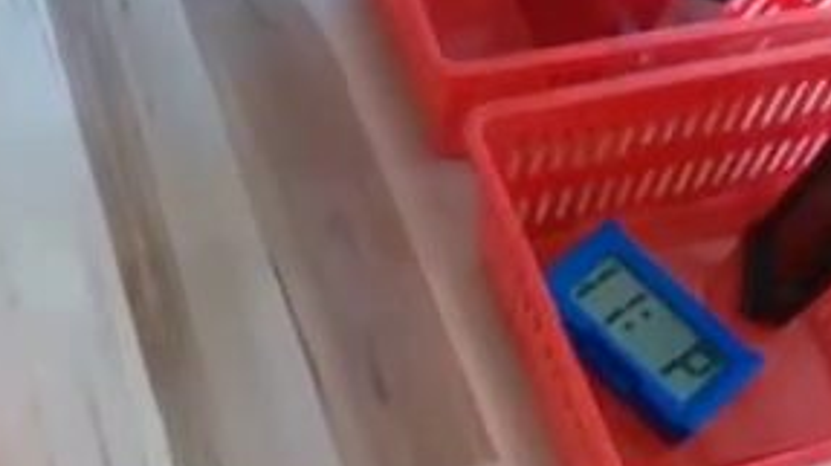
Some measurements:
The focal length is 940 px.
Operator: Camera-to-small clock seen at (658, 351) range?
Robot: 10.6 in
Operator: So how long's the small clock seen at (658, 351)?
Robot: 2.4 in
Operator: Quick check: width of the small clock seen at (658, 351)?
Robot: 1.4 in
